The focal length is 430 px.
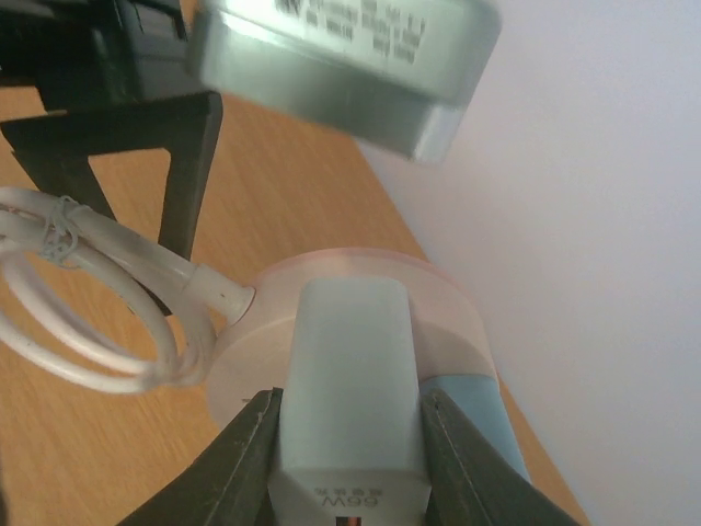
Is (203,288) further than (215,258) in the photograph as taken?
No

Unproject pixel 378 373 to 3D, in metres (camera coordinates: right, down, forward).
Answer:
(0.006, 0.023, 0.087)

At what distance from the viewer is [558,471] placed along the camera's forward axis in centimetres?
56.0

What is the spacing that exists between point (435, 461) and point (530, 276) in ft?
1.545

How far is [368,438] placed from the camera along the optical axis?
7.6 cm

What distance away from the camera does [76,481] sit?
29.0 cm

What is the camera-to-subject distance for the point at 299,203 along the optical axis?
50.3 centimetres

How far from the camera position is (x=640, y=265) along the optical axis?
16.31 inches

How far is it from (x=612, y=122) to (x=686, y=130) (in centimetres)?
5.6

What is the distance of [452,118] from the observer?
0.063 meters

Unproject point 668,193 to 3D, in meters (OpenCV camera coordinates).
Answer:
(0.286, -0.059, 0.378)

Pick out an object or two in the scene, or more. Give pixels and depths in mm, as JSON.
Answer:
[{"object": "white socket", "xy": [351, 384], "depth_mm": 85}]

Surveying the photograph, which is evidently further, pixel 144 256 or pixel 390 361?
pixel 144 256

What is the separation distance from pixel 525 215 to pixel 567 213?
0.046 metres

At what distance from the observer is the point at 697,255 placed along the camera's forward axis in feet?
1.243

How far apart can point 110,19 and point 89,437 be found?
1.020 feet

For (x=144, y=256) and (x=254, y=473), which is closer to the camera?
(x=254, y=473)

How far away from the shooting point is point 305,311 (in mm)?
102
